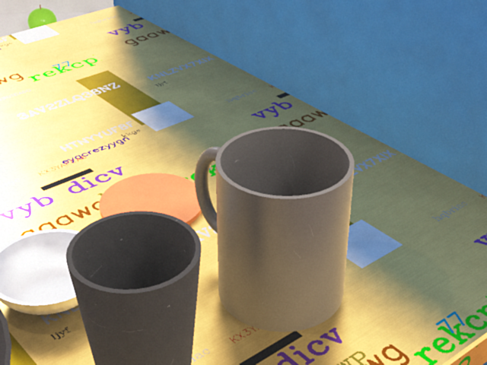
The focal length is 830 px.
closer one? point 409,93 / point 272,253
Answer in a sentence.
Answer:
Comparing how far point 409,93 and point 272,253 are from the camera, the nearer is point 272,253.
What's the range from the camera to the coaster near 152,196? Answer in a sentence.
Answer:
Looking through the camera, the coaster near 152,196 is about 0.679 m away.
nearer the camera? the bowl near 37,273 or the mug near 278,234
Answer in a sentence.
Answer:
From the camera's viewpoint, the closer of the bowl near 37,273 and the mug near 278,234 is the mug.
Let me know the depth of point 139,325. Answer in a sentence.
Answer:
In this image, the depth of point 139,325 is roughly 0.429 m.
